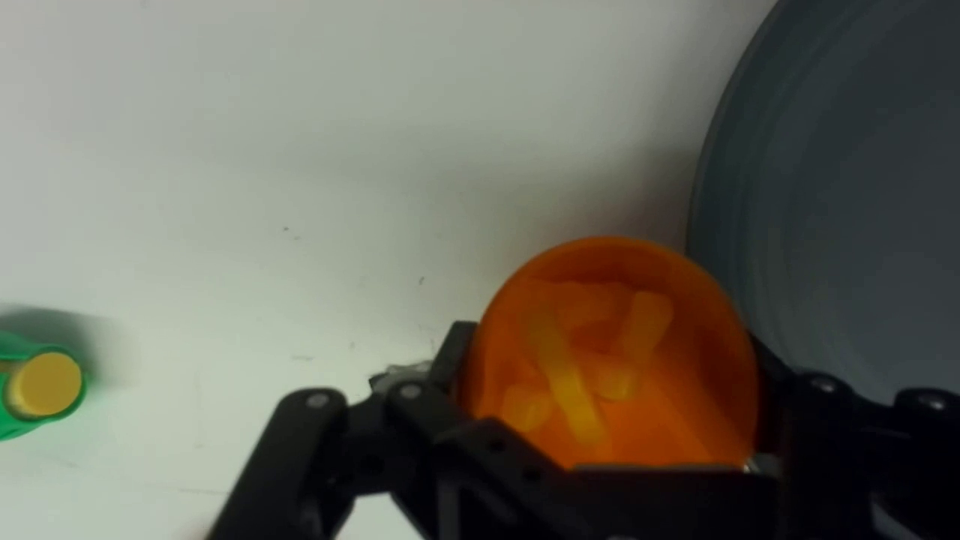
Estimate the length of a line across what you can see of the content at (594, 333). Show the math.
Physical size ≈ 3.9 cm
Edges: (567, 425), (610, 284)
Size in pixels = √((610 - 567)² + (425 - 284)²) = 147 px
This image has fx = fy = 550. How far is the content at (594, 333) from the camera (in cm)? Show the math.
Distance = focal length · physical size / size in pixels = 550 · 3.9 / 147 = 14.6 cm
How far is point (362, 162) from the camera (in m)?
0.216
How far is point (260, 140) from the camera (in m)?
0.221
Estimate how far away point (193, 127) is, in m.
0.224
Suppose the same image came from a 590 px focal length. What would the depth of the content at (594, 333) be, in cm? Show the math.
Distance = focal length · physical size / size in pixels = 590 · 3.9 / 147 = 15.7 cm
